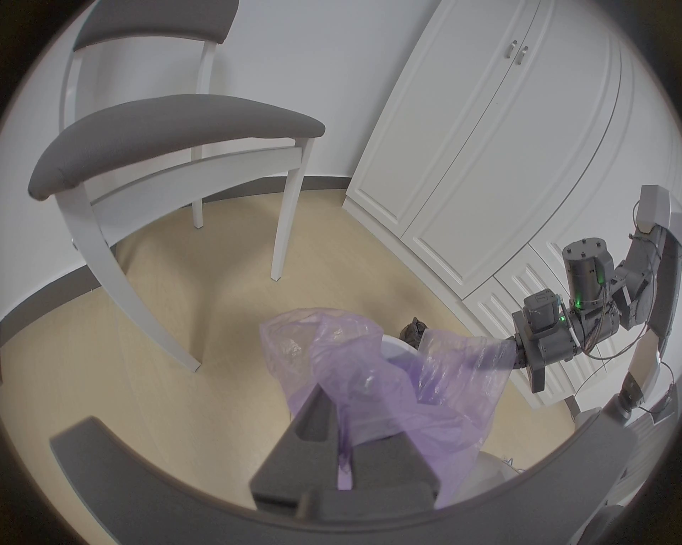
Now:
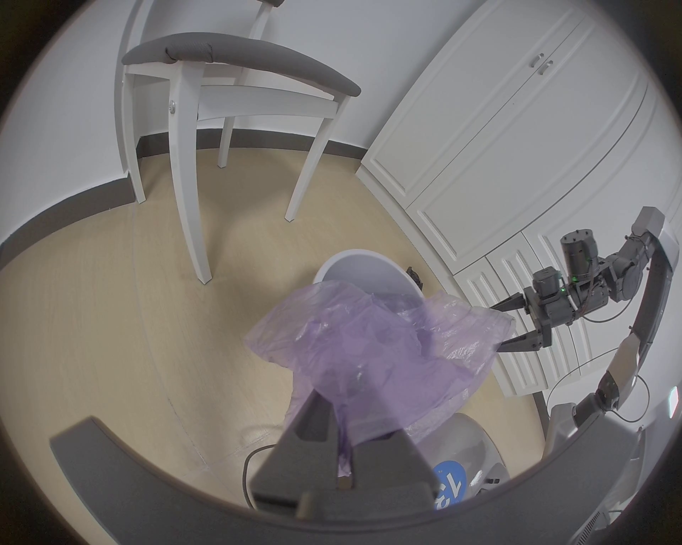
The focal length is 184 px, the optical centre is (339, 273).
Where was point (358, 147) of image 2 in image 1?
[341, 176]
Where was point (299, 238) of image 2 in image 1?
[289, 299]
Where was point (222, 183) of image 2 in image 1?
[200, 247]
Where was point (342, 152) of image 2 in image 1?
[324, 184]
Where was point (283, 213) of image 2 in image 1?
[268, 272]
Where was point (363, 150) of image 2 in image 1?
[347, 179]
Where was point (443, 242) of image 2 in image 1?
[446, 267]
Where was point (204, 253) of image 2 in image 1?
[182, 352]
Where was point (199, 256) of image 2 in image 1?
[179, 355]
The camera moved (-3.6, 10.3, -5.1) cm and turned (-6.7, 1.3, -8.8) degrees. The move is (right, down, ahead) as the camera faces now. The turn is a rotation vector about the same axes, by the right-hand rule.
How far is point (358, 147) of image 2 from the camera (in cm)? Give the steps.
In image 1: (341, 176)
Lens distortion: too large to triangulate
Estimated depth: about 110.7 cm
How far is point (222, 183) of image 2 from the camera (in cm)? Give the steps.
In image 1: (200, 247)
Lens distortion: too large to triangulate
Estimated depth: about 54.5 cm
